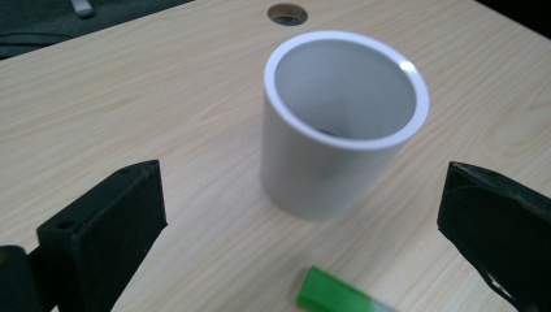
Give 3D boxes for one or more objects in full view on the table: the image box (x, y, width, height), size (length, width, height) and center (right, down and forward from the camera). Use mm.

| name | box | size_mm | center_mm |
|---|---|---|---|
| white cup | [261, 31, 168, 190] | [82, 81, 96] | [33, -12, 186] |

